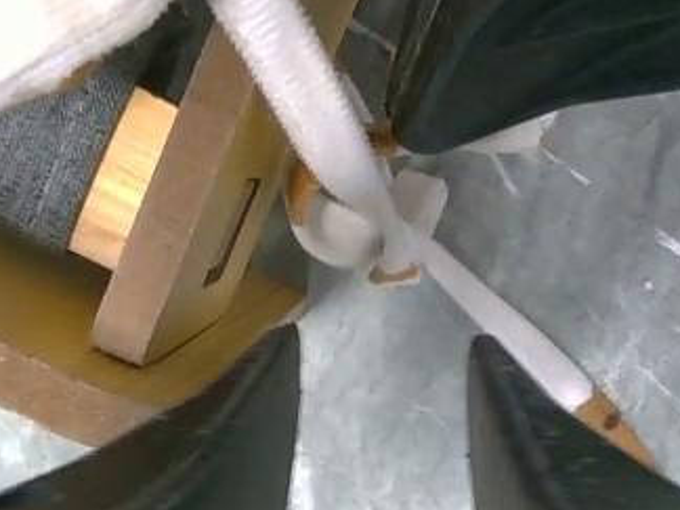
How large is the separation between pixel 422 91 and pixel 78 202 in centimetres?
6.3

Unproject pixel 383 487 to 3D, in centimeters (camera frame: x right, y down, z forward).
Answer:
(1.2, 6.6, 23.3)

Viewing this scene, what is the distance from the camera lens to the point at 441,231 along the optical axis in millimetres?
222

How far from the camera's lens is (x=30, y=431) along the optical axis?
0.245 metres

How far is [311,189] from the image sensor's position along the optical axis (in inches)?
5.97

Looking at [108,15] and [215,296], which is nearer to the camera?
[108,15]

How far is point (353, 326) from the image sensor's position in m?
0.228

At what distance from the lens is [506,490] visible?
0.090 meters

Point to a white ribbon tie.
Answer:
(359, 162)

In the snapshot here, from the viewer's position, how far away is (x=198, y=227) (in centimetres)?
13.0

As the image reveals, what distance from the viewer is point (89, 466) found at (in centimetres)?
8.7

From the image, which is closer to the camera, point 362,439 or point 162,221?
point 162,221

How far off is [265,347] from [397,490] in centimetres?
11.6

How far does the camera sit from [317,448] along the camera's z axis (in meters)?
0.234

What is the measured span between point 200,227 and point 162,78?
0.115 feet

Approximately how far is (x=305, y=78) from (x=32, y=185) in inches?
2.22

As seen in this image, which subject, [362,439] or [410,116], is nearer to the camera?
[410,116]

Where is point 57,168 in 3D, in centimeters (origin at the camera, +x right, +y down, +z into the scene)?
(-4.9, -1.5, 14.8)
